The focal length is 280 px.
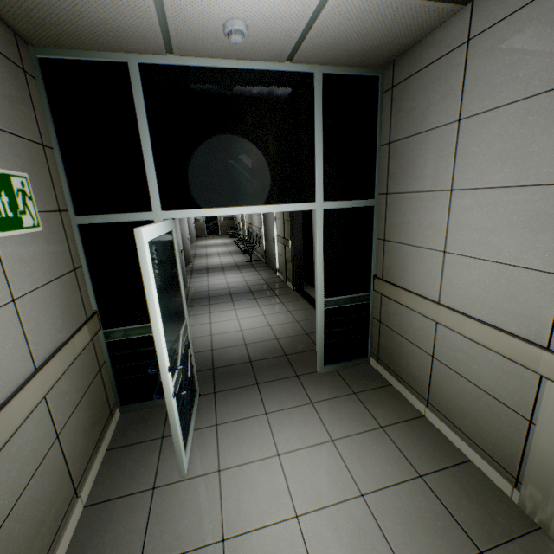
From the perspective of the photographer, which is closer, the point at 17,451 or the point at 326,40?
the point at 17,451

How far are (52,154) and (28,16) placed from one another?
85 centimetres

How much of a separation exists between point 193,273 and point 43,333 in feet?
23.3

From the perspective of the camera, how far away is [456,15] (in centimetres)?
195

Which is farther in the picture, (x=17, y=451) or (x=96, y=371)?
(x=96, y=371)

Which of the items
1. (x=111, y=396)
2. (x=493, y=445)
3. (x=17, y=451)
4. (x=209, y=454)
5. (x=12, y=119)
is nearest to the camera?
(x=17, y=451)

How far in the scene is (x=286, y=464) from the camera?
2.29 metres

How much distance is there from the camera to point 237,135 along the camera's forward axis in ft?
8.46

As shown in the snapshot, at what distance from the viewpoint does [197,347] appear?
13.9 ft

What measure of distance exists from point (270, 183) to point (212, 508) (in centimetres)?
273

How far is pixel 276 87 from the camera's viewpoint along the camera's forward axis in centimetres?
256

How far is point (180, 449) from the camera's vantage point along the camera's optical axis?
2152 millimetres

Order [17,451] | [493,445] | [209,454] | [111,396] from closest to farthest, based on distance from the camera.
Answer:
1. [17,451]
2. [493,445]
3. [209,454]
4. [111,396]

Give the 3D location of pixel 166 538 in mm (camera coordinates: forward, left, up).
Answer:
(1818, 725, -1719)

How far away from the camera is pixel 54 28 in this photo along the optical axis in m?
1.86

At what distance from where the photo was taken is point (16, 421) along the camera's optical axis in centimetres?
144

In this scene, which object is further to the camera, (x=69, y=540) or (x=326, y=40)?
(x=326, y=40)

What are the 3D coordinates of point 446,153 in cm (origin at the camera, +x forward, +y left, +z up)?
(216, -132, 96)

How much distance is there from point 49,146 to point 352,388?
12.0 feet

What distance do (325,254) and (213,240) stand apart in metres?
14.2

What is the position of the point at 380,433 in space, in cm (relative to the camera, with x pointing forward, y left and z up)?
(254, -95, -143)

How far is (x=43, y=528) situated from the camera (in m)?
1.63

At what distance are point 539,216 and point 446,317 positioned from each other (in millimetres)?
971
